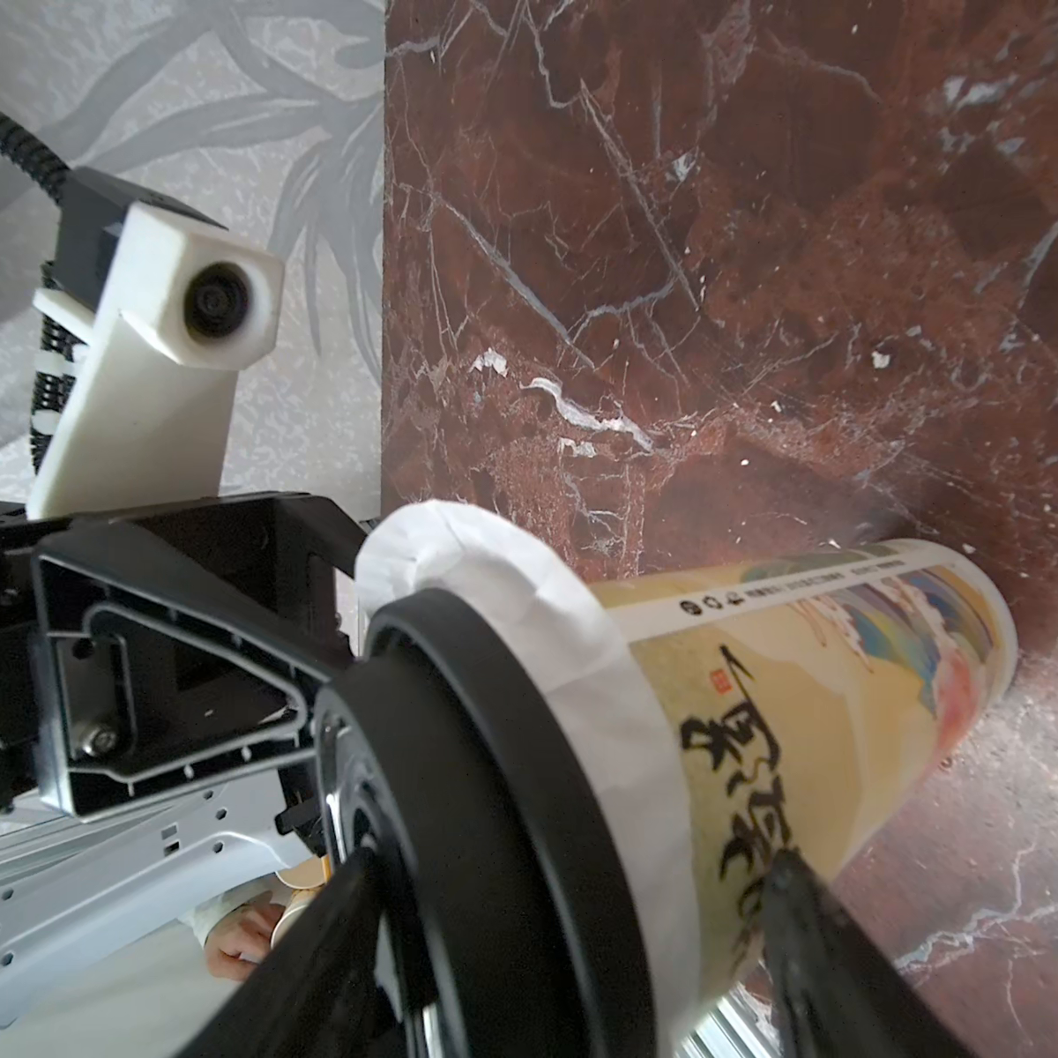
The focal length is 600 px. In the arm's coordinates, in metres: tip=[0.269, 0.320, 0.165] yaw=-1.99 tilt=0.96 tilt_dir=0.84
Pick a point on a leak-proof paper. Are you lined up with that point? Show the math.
Leak-proof paper: at (475, 569)
Where the gripper would land if lowered vertically: (982, 639)
Error right in the image ≈ -0.017 m
Error up in the image ≈ 0.044 m
Image right, in the arm's axes = (cos(yaw), sin(yaw)) = (cos(-1.99), sin(-1.99)) = (-0.407, -0.913)
Image up, in the arm's axes = (-sin(yaw), cos(yaw)) = (0.913, -0.407)
Move = error right × image right + error up × image up = -0.017 × (-0.407, -0.913) + 0.044 × (0.913, -0.407) = (0.047, -0.002) m
New position = tip + move = (0.269, 0.320) + (0.047, -0.002) = (0.316, 0.318) m
Distance to move = √(0.047² + (-0.002)²) = 0.047 m
Lined up (within 0.02 m)? 0.047 ≥ 0.02, so no
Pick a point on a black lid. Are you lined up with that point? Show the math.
Black lid: at (503, 779)
Where the gripper would land if lowered vertically: (982, 639)
Error right in the image ≈ 0.003 m
Error up in the image ≈ 0.023 m (as if seen from straight overhead; perspective puts the point's pixel below the landing spot)
Image right, in the arm's axes = (cos(yaw), sin(yaw)) = (cos(-1.99), sin(-1.99)) = (-0.407, -0.913)
Image up, in the arm's axes = (-sin(yaw), cos(yaw)) = (0.913, -0.407)
Move = error right × image right + error up × image up = 0.003 × (-0.407, -0.913) + 0.023 × (0.913, -0.407) = (0.020, -0.012) m
New position = tip + move = (0.269, 0.320) + (0.020, -0.012) = (0.289, 0.308) m
Distance to move = √(0.020² + (-0.012)²) = 0.023 m
Lined up (within 0.02 m)? 0.023 ≥ 0.02, so no
